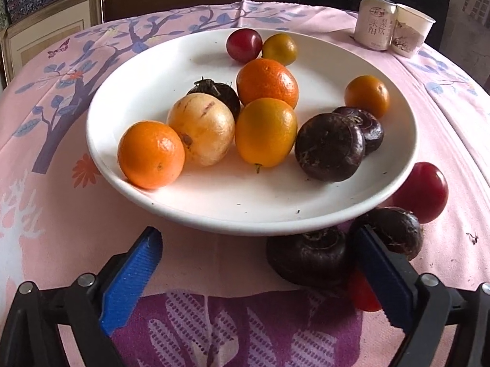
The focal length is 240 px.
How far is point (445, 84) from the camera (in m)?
0.276
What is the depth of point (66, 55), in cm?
30.7
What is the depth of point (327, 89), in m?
0.223
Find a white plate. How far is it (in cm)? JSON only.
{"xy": [223, 198], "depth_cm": 13.1}
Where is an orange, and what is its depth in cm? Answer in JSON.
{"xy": [150, 148], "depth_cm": 10.8}
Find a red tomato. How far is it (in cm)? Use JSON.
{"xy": [243, 43], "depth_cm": 22.8}
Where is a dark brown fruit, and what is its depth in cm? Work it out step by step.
Pixel: (329, 144)
Endpoints: (294, 147), (364, 147)
Size in the image = 364 − 294 = 70 px
Actual size ≈ 4.1 cm
Depth = focal length × actual size / size in the image = 240 × 4.1 / 70 = 14.1 cm
